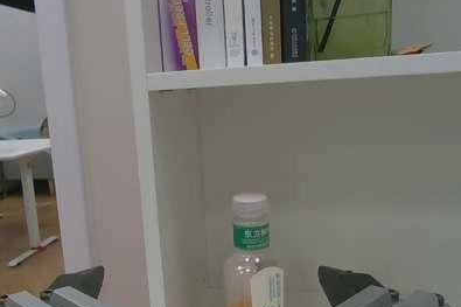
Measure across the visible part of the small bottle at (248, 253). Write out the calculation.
Actual size ≈ 3.7 cm
Edge pixels: (234, 252), (266, 256)
Size in the image = sqrt((266 - 234)^2 + (256 - 252)^2) = 32 px
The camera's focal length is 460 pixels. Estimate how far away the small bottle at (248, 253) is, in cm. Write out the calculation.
Distance from the camera = focal length * actual size / size in the image = 460 * 3.7 / 32 = 53.2 cm
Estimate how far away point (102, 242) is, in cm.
81.1
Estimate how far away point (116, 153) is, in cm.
77.1
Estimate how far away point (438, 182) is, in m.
0.655
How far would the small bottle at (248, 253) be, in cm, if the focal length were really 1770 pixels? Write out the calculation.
Distance from the camera = focal length * actual size / size in the image = 1770 * 3.7 / 32 = 204.7 cm
